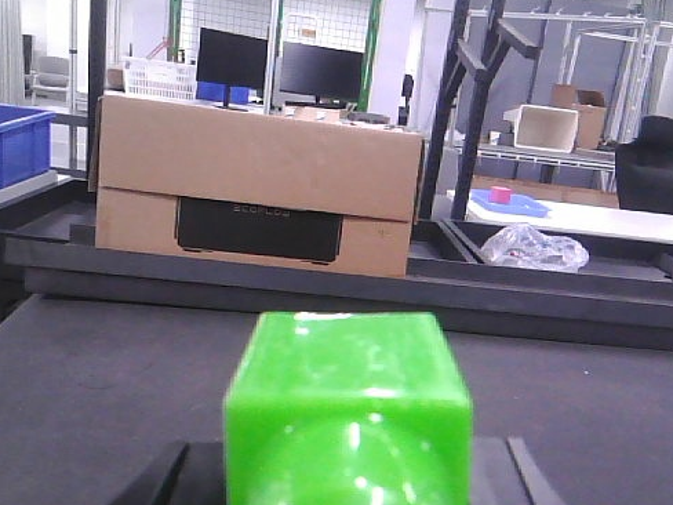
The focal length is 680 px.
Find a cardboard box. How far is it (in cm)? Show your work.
Pixel: (202, 182)
Endpoints: (99, 170), (414, 205)
Apparent size = sqrt((414 - 99)^2 + (205 - 170)^2) = 317 px
True size ≈ 43.8 cm
Depth = focal length * true size / apparent size = 680 * 43.8 / 317 = 94.0 cm
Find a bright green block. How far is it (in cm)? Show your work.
Pixel: (348, 411)
Endpoints: (228, 482), (468, 482)
Apparent size = 468 - 228 = 240 px
True size ≈ 3.2 cm
Depth = focal length * true size / apparent size = 680 * 3.2 / 240 = 9.1 cm
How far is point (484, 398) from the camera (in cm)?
83.2
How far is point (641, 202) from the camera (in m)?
2.839
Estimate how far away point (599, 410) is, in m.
0.837
